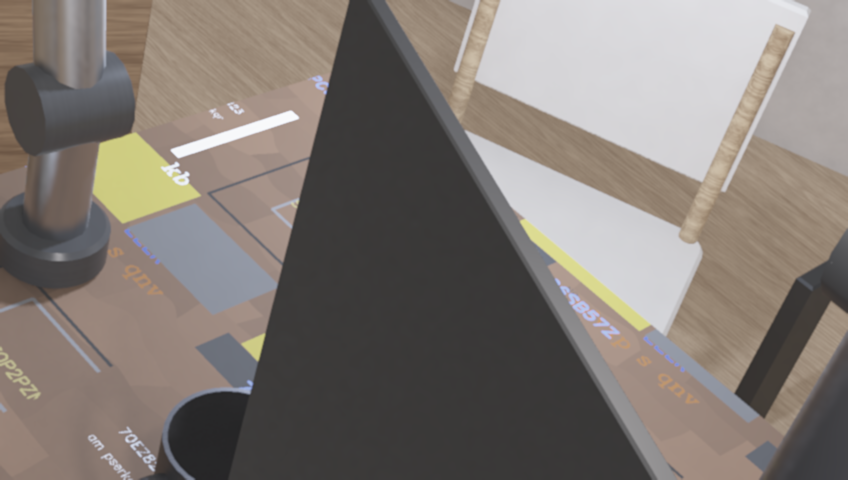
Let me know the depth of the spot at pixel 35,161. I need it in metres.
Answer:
About 1.07 metres.
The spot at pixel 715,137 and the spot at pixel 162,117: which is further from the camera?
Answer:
The spot at pixel 162,117.
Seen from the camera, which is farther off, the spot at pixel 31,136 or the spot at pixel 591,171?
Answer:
The spot at pixel 591,171.
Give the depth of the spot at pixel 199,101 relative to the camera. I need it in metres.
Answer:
About 2.92 metres.
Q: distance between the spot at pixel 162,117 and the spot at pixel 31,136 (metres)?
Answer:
About 1.84 metres.
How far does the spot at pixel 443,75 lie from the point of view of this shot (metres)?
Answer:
About 3.21 metres.
